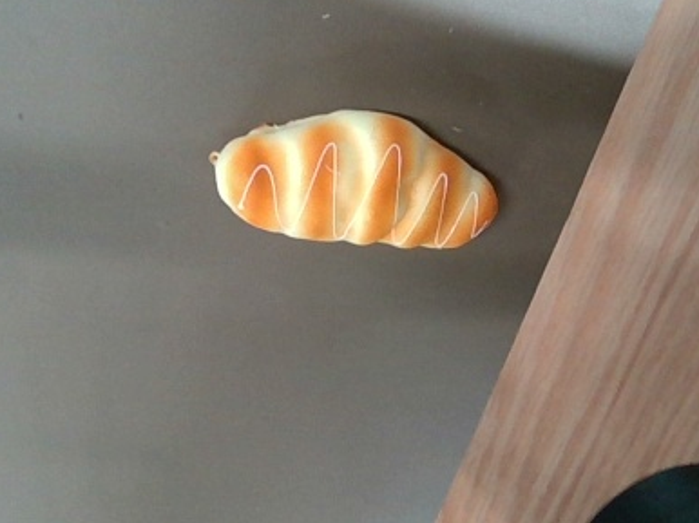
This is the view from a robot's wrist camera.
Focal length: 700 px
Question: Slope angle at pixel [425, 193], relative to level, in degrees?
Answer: 12

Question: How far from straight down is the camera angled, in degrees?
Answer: 28

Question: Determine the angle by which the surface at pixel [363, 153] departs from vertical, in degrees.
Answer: 60

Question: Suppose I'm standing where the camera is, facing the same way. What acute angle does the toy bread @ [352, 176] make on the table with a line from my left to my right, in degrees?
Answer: 12

